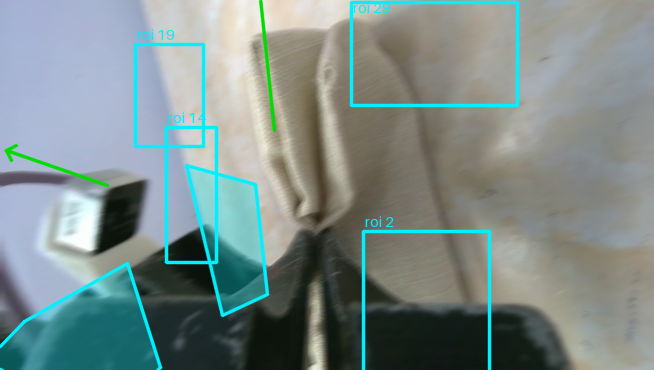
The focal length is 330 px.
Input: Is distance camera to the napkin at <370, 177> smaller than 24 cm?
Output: Yes.
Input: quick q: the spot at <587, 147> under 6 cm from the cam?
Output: No.
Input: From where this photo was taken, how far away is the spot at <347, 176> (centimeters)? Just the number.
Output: 12.1
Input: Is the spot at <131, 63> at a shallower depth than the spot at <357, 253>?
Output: No.
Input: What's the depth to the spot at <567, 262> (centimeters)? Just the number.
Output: 11.2
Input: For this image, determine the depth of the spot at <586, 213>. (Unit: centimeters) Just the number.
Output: 10.4
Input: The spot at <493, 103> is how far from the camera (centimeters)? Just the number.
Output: 11.9
